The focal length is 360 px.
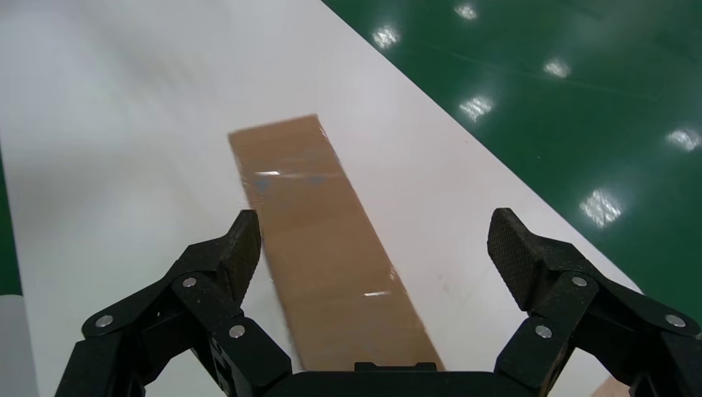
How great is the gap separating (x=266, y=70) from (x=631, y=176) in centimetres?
59.8

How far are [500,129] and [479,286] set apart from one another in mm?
274

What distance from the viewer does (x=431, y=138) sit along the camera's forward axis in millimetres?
543

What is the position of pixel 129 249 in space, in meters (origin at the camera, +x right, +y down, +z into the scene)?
(-0.276, 0.058, 0.442)

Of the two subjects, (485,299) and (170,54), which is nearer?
(485,299)

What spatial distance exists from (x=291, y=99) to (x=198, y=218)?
0.799ft

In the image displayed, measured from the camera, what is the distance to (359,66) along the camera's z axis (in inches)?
24.73

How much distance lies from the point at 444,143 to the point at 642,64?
1.432 ft

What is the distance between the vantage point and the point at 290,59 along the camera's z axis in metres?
0.642

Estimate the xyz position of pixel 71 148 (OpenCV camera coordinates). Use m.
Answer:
(-0.410, -0.079, 0.521)

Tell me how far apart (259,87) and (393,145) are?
9.80 inches

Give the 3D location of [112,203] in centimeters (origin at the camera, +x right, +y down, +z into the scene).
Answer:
(-31.9, 0.1, 47.5)

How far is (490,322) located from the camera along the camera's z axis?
16.05 inches

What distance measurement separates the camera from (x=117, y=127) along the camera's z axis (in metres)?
0.546

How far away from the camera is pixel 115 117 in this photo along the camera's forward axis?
1.829ft

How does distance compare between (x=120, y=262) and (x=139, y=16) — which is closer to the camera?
(x=120, y=262)

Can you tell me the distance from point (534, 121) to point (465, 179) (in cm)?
18.5

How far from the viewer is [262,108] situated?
0.572 metres

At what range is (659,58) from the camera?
65.8 centimetres

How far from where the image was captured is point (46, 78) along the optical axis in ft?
1.974

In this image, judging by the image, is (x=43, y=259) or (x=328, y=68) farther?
(x=328, y=68)
